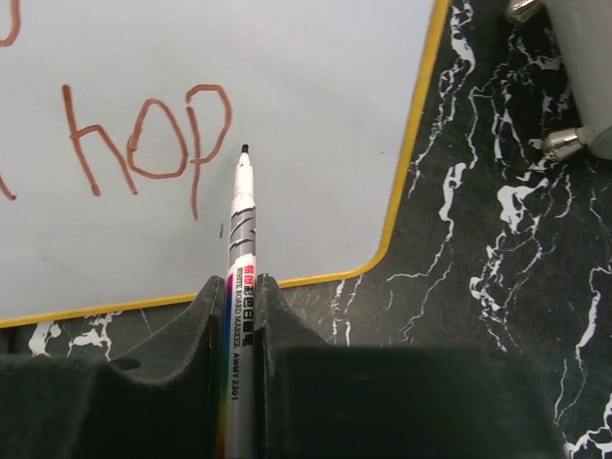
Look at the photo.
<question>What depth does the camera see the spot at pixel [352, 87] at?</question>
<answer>Approx. 7.7 inches</answer>
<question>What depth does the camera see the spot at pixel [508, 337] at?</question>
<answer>Approx. 13.3 inches</answer>
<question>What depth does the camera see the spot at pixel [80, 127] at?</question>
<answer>Approx. 6.9 inches</answer>
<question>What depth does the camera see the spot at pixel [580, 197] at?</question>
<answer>Approx. 14.7 inches</answer>
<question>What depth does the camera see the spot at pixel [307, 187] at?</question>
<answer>Approx. 9.0 inches</answer>
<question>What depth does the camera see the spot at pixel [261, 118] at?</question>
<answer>Approx. 7.7 inches</answer>
